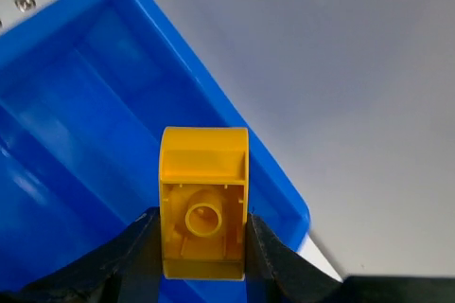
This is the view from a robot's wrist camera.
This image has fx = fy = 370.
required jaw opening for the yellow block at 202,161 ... 3 cm.
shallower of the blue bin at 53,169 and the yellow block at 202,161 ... The yellow block.
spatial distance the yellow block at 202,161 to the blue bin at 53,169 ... 10 cm.
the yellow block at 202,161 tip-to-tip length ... 6 cm.
